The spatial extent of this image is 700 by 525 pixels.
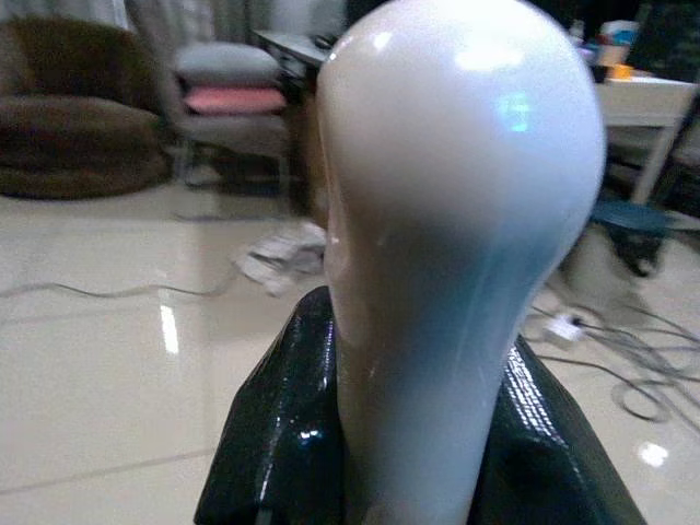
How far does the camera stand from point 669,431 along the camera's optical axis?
95.5cm

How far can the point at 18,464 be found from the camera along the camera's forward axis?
2.657 ft

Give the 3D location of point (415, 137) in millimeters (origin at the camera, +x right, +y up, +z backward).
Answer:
(7, 14, -51)

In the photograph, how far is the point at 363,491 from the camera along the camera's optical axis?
62mm

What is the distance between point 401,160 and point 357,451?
3.8cm

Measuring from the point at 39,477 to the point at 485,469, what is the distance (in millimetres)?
995

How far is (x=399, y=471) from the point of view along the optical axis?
58mm

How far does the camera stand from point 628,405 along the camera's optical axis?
100.5 centimetres

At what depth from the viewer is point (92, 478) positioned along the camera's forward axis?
2.615 feet

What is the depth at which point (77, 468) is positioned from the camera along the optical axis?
80.9 centimetres

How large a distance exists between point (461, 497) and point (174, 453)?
2.986 feet

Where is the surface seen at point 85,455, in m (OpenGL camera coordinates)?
(-0.490, -0.353, -0.827)

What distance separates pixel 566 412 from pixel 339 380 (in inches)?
1.19

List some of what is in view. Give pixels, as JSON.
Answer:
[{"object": "broom handle", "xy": [448, 219]}]

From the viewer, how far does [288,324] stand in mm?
76
